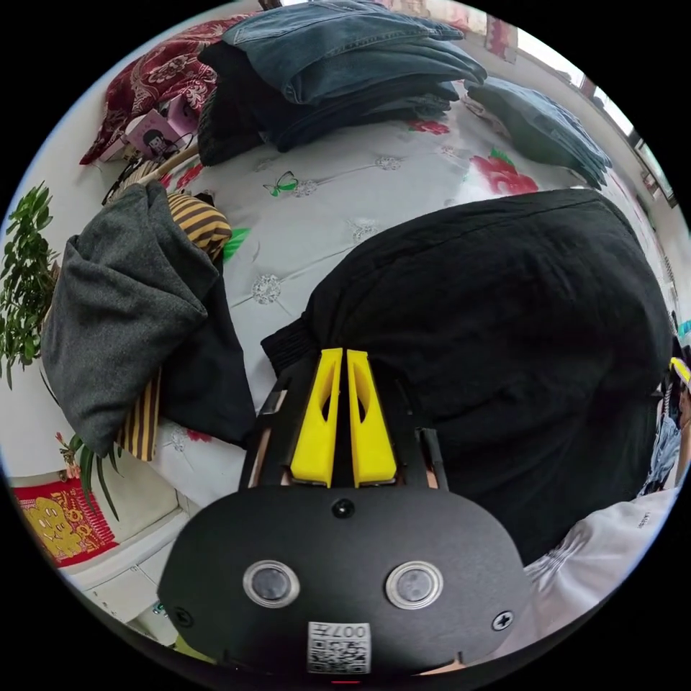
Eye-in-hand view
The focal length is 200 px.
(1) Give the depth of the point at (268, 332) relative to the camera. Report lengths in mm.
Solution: 201 millimeters.
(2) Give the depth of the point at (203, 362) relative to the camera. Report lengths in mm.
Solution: 175 millimeters.
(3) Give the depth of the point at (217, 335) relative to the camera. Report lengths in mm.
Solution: 190 millimeters.
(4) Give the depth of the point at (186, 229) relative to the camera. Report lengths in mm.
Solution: 137 millimeters.
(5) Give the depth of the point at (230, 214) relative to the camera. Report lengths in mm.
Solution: 219 millimeters.
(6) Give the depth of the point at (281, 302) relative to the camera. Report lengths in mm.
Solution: 201 millimeters.
